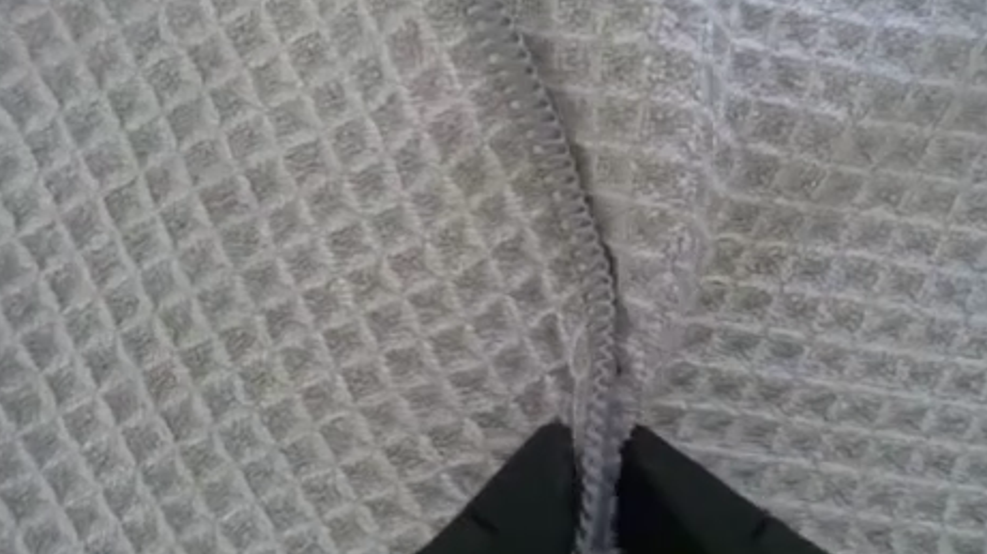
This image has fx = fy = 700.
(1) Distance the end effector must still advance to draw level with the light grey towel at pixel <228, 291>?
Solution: 16 millimetres.
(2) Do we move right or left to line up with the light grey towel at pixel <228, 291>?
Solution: Left.
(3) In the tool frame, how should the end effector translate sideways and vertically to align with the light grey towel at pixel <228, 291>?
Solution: Left by 62 millimetres; up by 23 millimetres.
